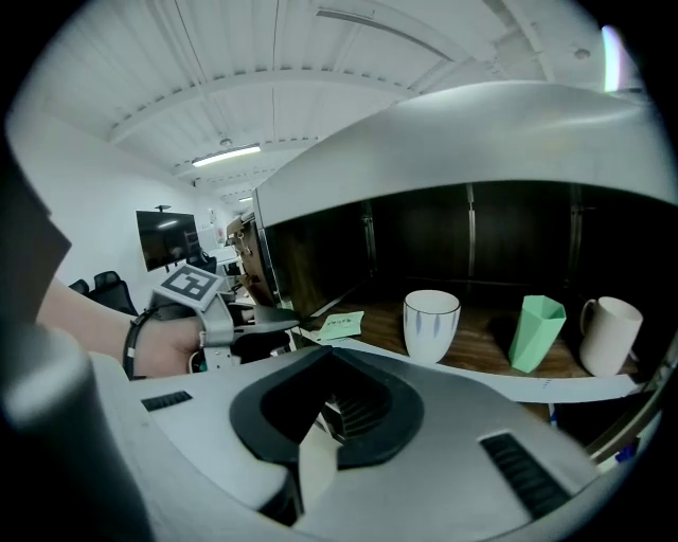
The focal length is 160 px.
Could you estimate how far the point at <331, 300> is from the camera (centimetres)? Reply in plain English.
The point at <331, 300> appears at a camera distance of 45.8 centimetres.
Is there a white cup in this image? Return a boolean.
true
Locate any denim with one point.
I can't tell, because I don't see any denim.
Which is closer to where the photo was taken from, the point at <274, 152> or the point at <394, 329>? Reply in plain English.
The nearer to the camera, of the point at <274, 152> and the point at <394, 329>, is the point at <394, 329>.
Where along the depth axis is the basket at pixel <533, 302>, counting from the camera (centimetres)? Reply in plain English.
I can't find the basket in this picture.
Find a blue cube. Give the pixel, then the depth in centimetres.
I don't see the blue cube anywhere in the frame.
